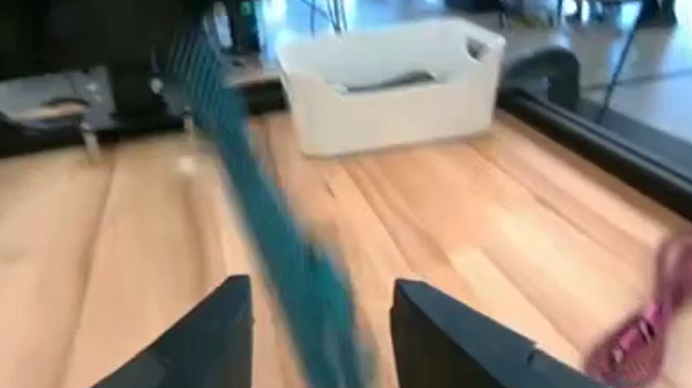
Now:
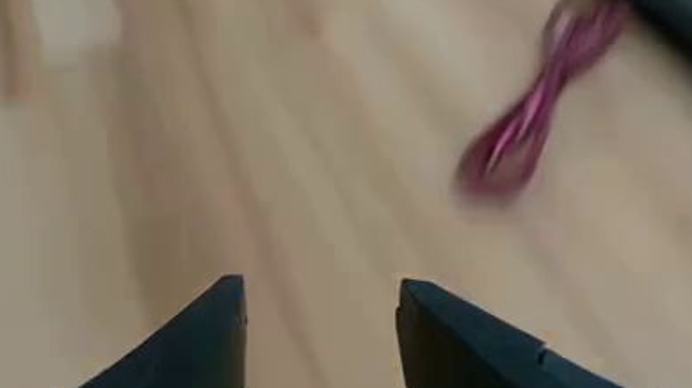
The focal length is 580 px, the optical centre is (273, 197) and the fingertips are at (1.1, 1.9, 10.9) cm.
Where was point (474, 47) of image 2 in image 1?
[588, 272]
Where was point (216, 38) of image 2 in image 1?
[361, 265]
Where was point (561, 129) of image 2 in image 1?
[684, 338]
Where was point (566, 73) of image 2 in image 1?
[681, 293]
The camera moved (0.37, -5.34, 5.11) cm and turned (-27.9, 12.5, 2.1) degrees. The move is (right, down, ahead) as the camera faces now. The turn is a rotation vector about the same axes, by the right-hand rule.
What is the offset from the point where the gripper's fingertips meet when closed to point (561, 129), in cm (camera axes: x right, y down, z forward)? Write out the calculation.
Same point in image 1: (684, 338)
Lens distortion: small
Without the rotation = (684, 338) rotated by (27.9, -12.5, -2.1) degrees = (518, 38)
Disparity in y = 38 - 129 = -91 px
Pixels from centre = 38 - 197 = -159 px
Depth = (focal length * move down - pixels from centre * move ahead) / disparity = (580 * (-5.34) - (-159) * 5.11) / (-91) = (-3097.2 - (-812.49)) / (-91) = -2284.71 / (-91) = 25.1 cm
Right of the camera = (x - centre x) * depth / focal length = (561 - 273) * 25.1 / 580 = 12.5 cm
Down from the camera = (y - centre y) * depth / focal length = (129 - 197) * 25.1 / 580 = -2.9 cm
Offset = (right, down, depth) - fingertips = (12.5, -2.9, 25.1) - (1.1, 1.9, 10.9) = (11.4, -4.8, 14.2) cm
Between the fingers? no
